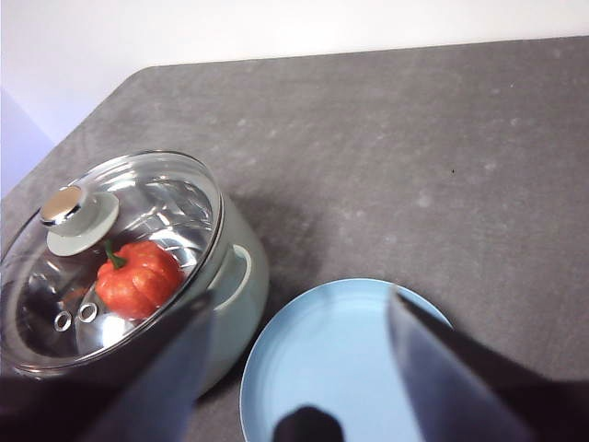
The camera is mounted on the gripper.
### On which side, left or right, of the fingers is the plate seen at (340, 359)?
right

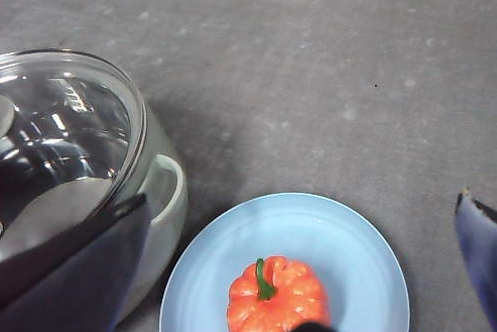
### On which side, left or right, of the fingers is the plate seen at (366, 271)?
right

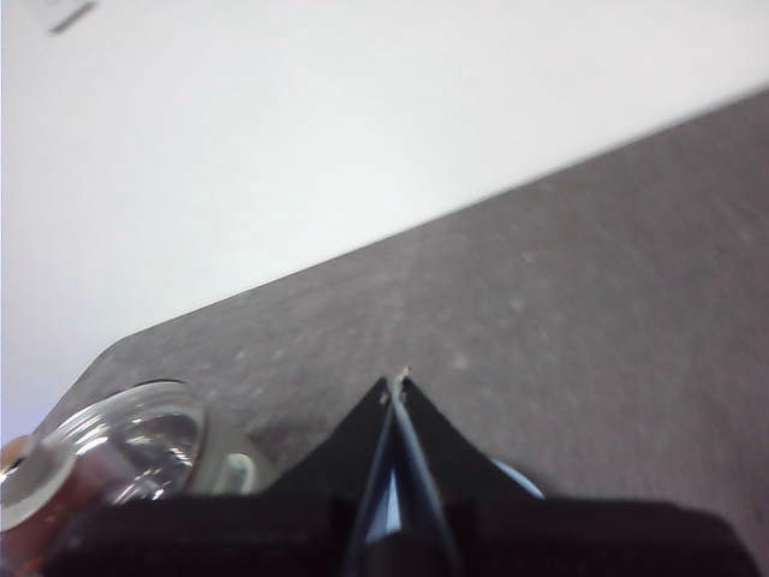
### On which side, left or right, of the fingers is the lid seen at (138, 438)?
left

